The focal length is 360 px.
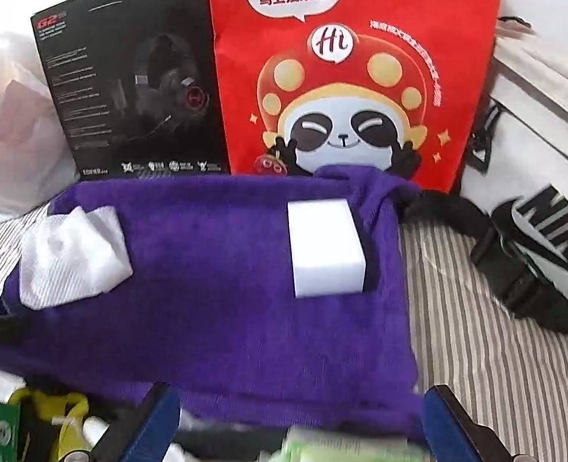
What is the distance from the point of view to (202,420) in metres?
0.179

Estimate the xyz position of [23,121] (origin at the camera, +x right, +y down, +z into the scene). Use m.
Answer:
(-0.303, -0.143, 0.328)

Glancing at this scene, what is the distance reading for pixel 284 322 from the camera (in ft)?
0.810

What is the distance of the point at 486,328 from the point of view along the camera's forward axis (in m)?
0.240

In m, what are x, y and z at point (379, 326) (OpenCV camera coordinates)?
(0.064, 0.063, 0.229)

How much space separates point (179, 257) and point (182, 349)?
9.0 cm

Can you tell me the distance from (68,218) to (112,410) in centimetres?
18.7

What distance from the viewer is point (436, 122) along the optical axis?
0.925 ft

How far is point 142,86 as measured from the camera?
0.321 m

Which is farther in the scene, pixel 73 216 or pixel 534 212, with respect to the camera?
pixel 73 216

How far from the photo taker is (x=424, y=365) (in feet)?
0.729

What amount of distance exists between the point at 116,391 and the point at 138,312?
0.085 metres

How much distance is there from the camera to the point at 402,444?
170 millimetres

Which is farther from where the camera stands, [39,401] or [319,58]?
[319,58]

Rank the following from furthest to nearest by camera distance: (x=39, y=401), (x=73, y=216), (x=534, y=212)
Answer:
(x=73, y=216)
(x=534, y=212)
(x=39, y=401)

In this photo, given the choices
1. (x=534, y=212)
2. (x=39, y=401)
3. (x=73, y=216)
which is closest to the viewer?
(x=39, y=401)

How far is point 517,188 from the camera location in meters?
0.252

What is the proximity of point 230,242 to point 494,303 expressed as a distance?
0.231 metres

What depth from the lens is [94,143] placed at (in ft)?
1.228

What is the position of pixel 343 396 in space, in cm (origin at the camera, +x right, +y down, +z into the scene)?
(3.6, 10.0, 20.0)

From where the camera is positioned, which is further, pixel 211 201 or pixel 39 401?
pixel 211 201

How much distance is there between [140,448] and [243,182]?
267 millimetres

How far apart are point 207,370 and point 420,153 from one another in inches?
10.01
